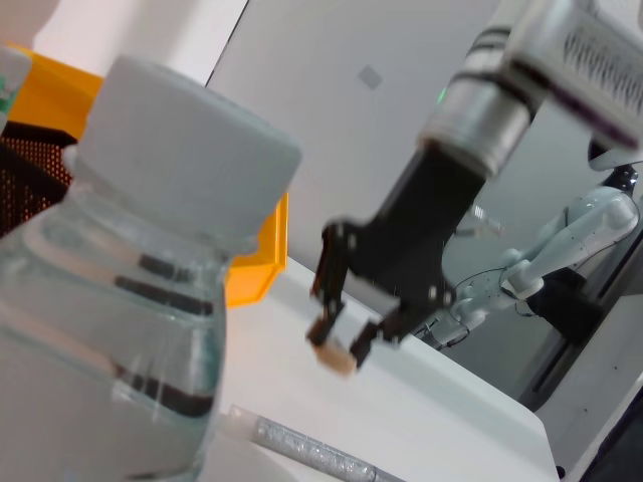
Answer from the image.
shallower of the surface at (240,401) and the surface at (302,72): surface at (240,401)
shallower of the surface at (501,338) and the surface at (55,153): surface at (55,153)
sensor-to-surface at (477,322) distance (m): 1.92
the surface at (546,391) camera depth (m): 1.95
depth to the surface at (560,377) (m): 1.93
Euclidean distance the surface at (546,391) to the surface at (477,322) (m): 0.31
